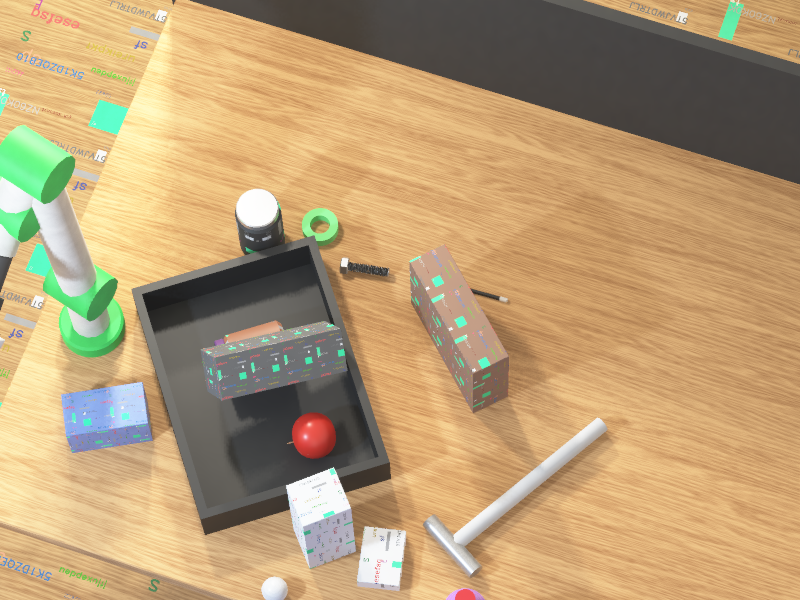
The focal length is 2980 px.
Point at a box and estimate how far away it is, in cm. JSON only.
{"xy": [106, 417], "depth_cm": 457.3}
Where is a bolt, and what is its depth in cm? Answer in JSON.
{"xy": [362, 268], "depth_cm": 472.6}
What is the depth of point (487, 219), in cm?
477.5
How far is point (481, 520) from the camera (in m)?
4.548
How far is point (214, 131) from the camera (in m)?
4.848
